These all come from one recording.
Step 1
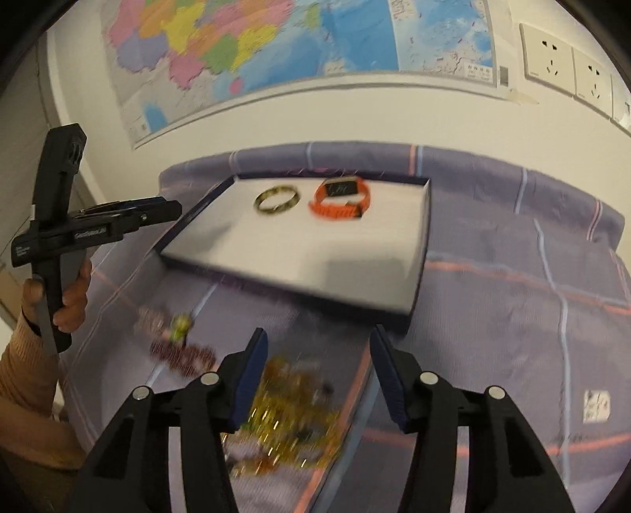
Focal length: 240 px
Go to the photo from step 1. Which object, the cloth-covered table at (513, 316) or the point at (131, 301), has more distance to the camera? the point at (131, 301)
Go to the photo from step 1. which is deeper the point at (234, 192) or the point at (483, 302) the point at (234, 192)
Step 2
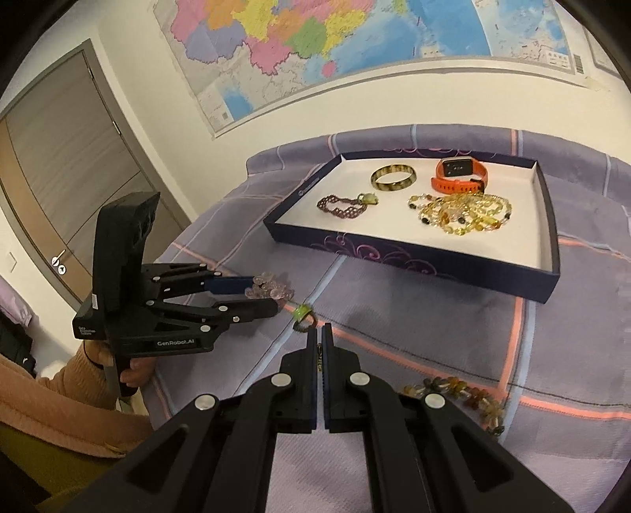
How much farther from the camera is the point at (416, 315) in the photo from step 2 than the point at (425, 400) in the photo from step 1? 3.7 inches
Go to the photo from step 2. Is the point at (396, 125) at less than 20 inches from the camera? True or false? true
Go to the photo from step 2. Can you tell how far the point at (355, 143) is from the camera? approx. 15.6 inches
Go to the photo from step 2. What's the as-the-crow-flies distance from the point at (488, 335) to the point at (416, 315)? approx. 2.2 inches
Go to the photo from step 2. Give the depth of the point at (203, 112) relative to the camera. approx. 23.5 inches
